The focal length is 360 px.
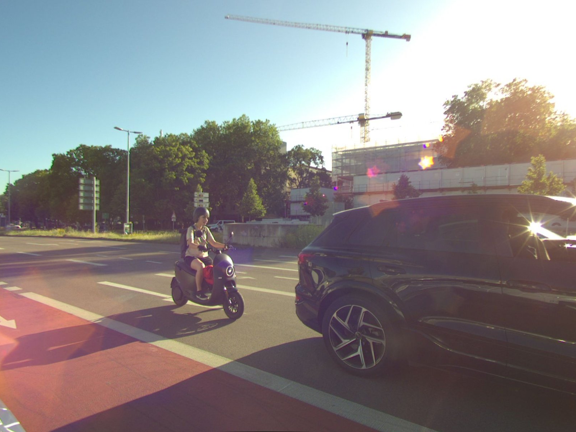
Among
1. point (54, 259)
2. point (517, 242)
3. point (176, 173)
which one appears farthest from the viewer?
point (176, 173)

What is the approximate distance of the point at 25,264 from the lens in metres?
12.4

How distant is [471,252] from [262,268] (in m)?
8.21

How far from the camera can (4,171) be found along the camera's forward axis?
4648cm

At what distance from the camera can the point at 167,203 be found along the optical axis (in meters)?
64.3

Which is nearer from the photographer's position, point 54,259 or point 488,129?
point 54,259

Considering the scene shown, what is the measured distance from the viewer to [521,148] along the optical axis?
181 ft

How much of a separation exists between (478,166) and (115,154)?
68.3 metres

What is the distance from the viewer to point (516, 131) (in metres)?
48.8

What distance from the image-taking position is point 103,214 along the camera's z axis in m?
63.5

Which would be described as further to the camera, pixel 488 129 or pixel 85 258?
pixel 488 129

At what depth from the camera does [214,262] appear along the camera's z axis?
583 centimetres

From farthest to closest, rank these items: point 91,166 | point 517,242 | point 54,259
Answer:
point 91,166 > point 54,259 > point 517,242

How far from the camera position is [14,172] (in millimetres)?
47078

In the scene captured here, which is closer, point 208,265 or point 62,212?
point 208,265

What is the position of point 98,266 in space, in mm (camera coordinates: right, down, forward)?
(-6317, 1641, 11583)

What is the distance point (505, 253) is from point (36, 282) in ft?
32.6

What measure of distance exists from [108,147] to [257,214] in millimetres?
51758

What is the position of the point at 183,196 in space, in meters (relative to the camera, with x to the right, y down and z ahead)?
(-18.36, -3.26, 61.97)

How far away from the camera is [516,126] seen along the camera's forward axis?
4879 centimetres

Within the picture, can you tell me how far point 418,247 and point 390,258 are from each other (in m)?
0.27

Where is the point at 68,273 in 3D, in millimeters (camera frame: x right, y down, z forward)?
(-6365, 1618, 10059)

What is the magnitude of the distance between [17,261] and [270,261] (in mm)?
9822
